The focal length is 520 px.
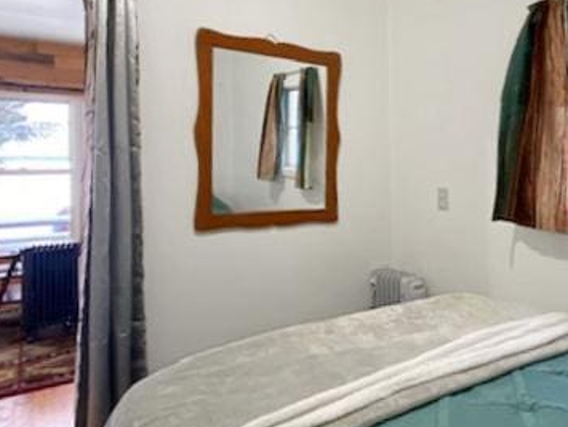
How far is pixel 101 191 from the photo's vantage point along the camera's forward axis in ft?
6.65

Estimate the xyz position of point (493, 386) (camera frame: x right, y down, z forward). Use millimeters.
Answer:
(563, 463, 1336)

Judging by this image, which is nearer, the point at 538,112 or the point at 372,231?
the point at 538,112

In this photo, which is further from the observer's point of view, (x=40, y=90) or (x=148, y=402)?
(x=40, y=90)

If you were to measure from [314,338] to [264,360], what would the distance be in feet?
0.74

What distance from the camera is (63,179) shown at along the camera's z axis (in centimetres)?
541

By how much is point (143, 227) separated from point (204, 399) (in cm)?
108

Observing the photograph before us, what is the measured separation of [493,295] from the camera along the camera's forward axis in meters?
2.29

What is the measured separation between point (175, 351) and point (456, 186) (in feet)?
4.97

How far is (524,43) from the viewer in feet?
6.63

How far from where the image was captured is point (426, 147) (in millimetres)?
2644

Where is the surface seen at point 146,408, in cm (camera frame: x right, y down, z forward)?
(-33, 48, 128)

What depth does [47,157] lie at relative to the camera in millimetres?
5326

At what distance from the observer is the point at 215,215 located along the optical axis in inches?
93.7

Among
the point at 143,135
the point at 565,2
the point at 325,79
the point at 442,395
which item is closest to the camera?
the point at 442,395

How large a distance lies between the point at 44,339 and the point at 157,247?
242 centimetres

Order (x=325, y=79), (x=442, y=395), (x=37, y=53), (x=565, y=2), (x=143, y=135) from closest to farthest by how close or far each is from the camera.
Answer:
(x=442, y=395) → (x=565, y=2) → (x=143, y=135) → (x=325, y=79) → (x=37, y=53)

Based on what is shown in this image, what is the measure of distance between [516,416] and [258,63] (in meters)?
1.88

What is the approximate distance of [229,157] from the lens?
241 centimetres

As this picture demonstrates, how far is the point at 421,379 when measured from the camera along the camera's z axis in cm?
130

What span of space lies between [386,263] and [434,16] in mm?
1306

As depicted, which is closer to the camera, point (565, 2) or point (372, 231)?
point (565, 2)

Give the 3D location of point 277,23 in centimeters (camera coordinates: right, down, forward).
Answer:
(-2, -91, 253)
